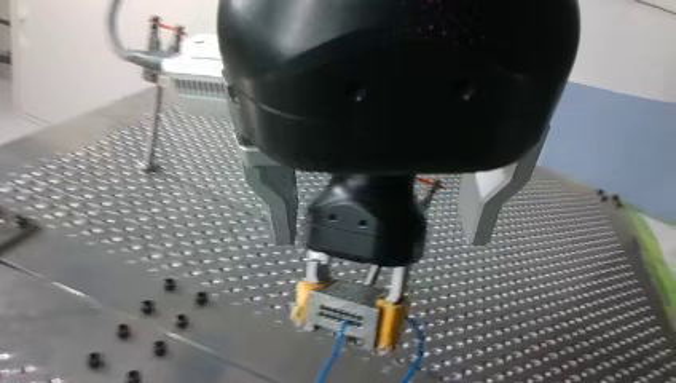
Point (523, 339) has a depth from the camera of 50 cm.
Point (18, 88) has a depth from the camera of 176 cm.
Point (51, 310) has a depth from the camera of 36 cm.
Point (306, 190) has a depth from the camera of 62 cm.
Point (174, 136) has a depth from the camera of 64 cm.
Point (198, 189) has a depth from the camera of 55 cm.
